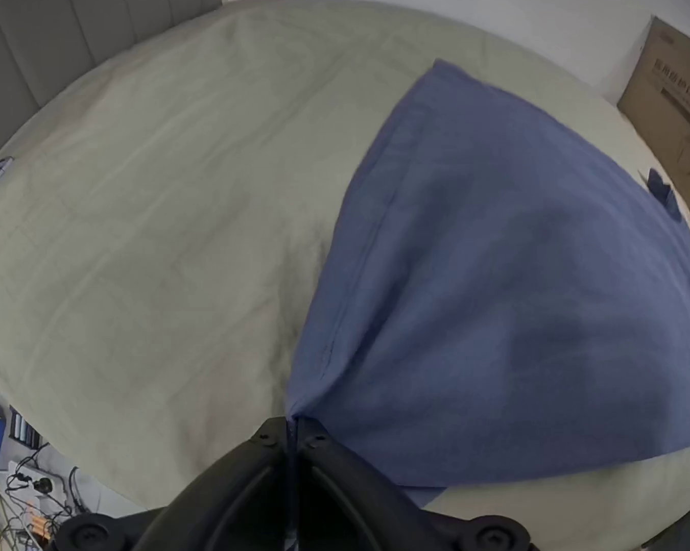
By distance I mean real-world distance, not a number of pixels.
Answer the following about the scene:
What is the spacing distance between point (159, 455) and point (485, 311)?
0.180 meters

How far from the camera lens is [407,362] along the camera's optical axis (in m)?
0.133

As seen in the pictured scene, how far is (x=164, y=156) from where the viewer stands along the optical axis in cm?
18.5

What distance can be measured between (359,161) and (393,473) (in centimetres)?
18.8

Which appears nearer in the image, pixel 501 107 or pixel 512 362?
pixel 512 362

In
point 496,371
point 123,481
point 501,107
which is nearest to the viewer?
point 123,481

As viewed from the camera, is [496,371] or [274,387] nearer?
[274,387]

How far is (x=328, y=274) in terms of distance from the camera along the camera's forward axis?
14.6 cm

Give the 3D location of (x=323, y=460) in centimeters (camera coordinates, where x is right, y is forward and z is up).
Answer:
(-0.5, 7.4, -5.4)

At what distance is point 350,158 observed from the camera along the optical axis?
0.640 feet

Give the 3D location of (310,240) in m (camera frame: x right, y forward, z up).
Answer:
(-0.018, 0.156, 0.019)

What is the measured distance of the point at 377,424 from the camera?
120 millimetres

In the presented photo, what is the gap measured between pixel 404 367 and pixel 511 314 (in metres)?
0.076

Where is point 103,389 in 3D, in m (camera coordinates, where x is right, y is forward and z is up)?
(-0.115, 0.099, -0.055)

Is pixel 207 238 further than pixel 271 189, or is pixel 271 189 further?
pixel 271 189

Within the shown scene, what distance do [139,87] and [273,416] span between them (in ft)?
1.353

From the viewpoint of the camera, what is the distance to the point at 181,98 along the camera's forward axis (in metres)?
0.237

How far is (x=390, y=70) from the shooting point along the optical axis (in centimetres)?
29.5

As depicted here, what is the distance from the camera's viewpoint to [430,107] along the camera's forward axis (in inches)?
10.04

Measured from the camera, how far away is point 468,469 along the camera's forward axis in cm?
11.6

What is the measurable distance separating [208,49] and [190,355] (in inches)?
18.14

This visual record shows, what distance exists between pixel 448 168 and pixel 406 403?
16.8 centimetres

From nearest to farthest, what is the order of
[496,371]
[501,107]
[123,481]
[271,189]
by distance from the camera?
1. [123,481]
2. [496,371]
3. [271,189]
4. [501,107]
